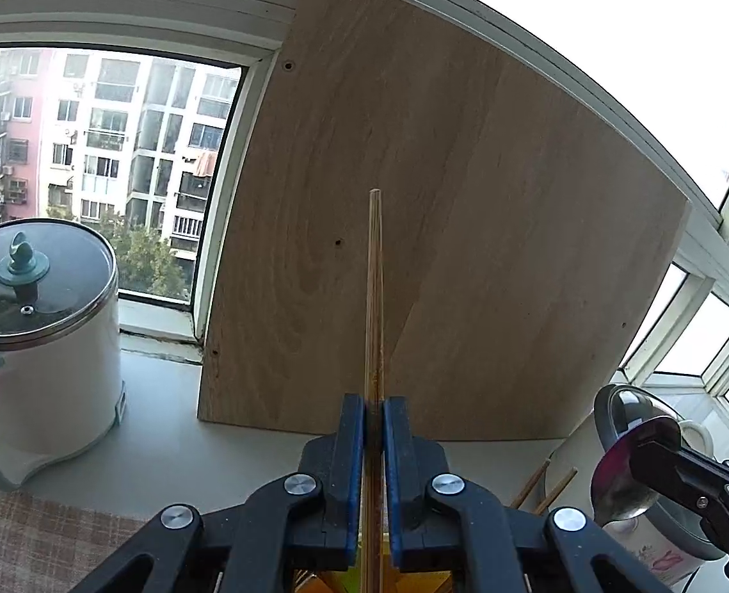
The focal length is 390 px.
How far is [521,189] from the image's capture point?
335 mm

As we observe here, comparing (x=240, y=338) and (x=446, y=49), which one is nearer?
(x=446, y=49)

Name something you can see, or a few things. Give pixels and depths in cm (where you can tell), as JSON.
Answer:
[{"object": "wooden chopstick", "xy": [374, 287]}, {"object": "large wooden board", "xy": [434, 255], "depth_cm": 34.3}]

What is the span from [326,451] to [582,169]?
376 millimetres

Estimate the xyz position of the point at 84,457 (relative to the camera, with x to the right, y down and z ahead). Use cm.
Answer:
(-25.1, 14.1, 26.4)

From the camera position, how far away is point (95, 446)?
0.918 ft

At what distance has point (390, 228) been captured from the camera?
0.32m

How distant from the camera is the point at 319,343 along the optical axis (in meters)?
0.35

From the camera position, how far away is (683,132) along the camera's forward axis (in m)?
0.47

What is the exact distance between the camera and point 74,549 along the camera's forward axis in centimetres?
19.3

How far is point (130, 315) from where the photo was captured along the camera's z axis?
41.0 centimetres

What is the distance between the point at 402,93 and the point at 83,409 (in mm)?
353

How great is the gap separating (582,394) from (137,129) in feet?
2.15

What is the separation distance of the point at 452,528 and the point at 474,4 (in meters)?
0.43

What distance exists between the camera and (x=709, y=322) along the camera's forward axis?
868 mm

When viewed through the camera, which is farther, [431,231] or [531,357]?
[531,357]

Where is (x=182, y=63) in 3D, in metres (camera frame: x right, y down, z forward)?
(-0.175, -0.224, 0.302)

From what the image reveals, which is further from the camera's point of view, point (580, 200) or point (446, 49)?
point (580, 200)
